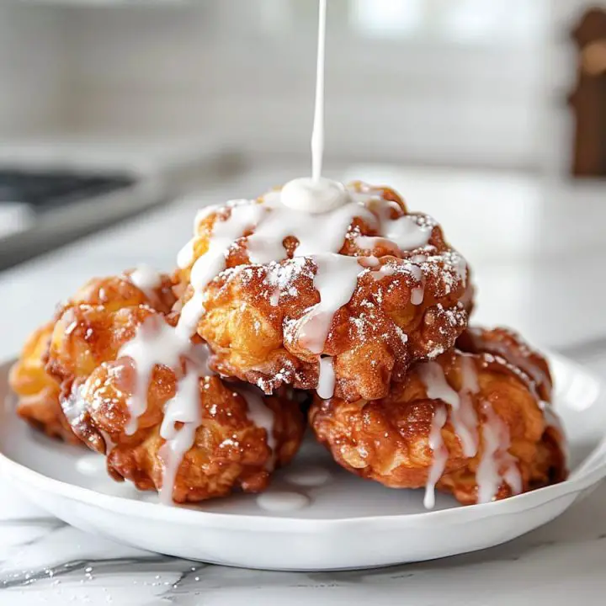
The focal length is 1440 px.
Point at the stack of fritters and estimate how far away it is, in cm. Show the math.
Pixel: (297, 348)
Edge pixels: (23, 352), (550, 377)
Apparent size = sqrt((550 - 23)^2 + (377 - 352)^2) = 528 px
Physical size ≈ 17.0 cm
Distance = focal length * physical size / apparent size = 1440 * 17.0 / 528 = 46.4 cm
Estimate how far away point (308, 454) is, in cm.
50.4
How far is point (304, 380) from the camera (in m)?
0.451
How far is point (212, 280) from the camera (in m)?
0.462
